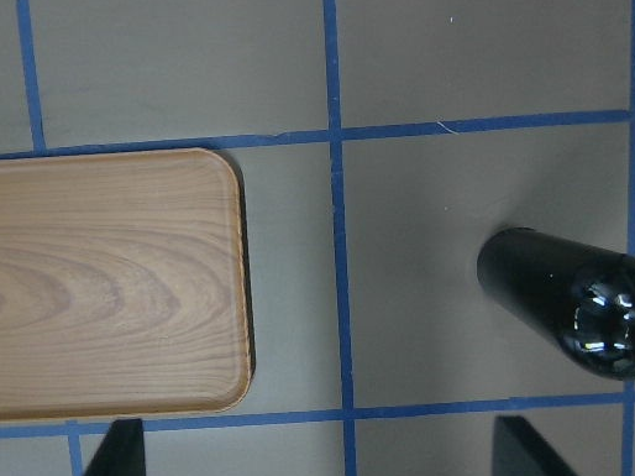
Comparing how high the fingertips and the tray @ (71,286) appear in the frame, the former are lower.
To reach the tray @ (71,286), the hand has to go left.
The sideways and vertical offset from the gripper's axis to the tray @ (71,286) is 18.4 centimetres to the left and 3.1 centimetres down.
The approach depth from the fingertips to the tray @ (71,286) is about 32.4 centimetres.
